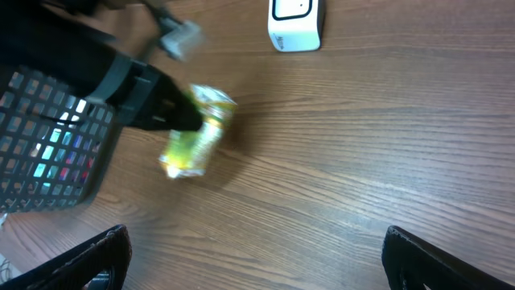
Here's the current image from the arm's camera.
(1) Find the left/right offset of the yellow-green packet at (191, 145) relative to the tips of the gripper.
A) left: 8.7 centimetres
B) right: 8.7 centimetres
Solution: A) left: 8.7 centimetres
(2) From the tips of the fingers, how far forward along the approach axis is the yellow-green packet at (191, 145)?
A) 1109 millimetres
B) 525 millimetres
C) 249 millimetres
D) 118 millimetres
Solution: C) 249 millimetres
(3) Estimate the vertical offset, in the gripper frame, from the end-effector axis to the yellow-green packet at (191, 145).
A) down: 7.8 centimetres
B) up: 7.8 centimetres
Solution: A) down: 7.8 centimetres
